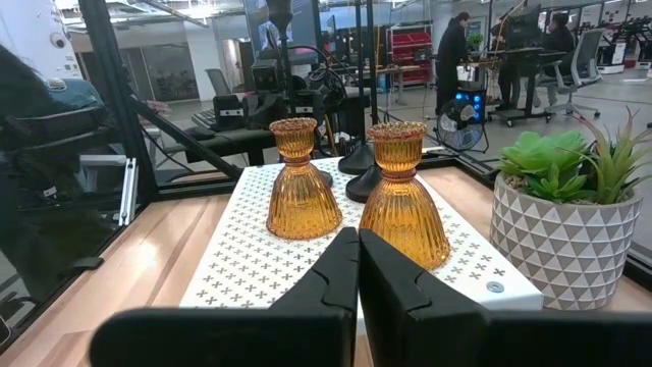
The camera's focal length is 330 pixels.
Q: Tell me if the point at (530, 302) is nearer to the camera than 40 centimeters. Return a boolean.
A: True
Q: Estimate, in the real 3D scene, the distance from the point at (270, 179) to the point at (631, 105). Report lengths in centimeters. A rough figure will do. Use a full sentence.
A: A string stretched from the point at (270, 179) to the point at (631, 105) would measure 617 centimeters.
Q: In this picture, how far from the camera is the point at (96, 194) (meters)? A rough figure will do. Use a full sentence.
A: The range from the camera to the point at (96, 194) is 0.81 meters.
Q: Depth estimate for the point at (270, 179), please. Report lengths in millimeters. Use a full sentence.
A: Seen from the camera, the point at (270, 179) lies at a depth of 418 millimeters.
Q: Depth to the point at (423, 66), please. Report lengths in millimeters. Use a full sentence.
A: The estimated depth of the point at (423, 66) from the camera is 5062 millimeters.
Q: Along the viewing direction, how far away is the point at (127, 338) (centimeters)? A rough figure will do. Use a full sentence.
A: In camera coordinates, the point at (127, 338) has a depth of 3 centimeters.
